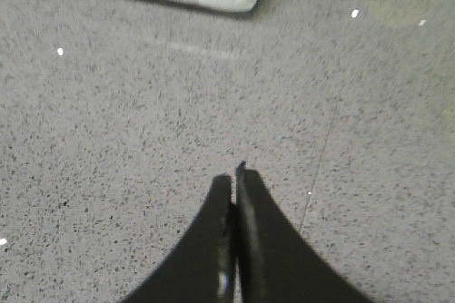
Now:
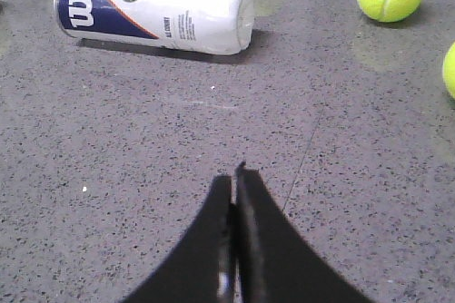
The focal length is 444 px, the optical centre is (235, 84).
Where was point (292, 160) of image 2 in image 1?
[305, 176]
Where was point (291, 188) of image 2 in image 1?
[304, 213]
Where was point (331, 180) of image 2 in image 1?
[346, 204]
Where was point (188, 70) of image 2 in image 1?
[186, 43]
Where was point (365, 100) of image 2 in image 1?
[382, 93]
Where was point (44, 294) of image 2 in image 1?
out of view
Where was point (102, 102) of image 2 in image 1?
[95, 88]
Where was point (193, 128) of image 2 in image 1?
[198, 128]
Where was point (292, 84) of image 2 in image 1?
[303, 68]
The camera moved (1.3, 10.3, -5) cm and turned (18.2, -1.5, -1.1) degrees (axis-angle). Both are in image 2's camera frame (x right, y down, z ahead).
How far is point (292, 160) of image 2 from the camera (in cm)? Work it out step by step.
In image 1: (305, 176)
Lens distortion: small
Corrected for the turn = (305, 176) rotated by (-18.2, 1.5, 1.1) degrees = (324, 342)
Disparity in y = 342 - 160 = 182 px
Pixels from centre = 342 - 84 = 258 px
Depth = (focal length · move down - pixels from centre · move ahead) / disparity = (444 · 10.3 - 258 · (-5)) / 182 = (4573.2 - (-1290)) / 182 = 5863.2 / 182 = 32.2 cm
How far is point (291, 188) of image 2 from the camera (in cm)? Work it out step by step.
In image 1: (304, 213)
Lens distortion: small
Corrected for the turn = (304, 213) rotated by (-18.2, 1.5, 1.1) degrees = (324, 391)
Disparity in y = 391 - 188 = 203 px
Pixels from centre = 391 - 84 = 307 px
Depth = (focal length · move down - pixels from centre · move ahead) / disparity = (444 · 10.3 - 307 · (-5)) / 203 = (4573.2 - (-1535)) / 203 = 6108.2 / 203 = 30.1 cm
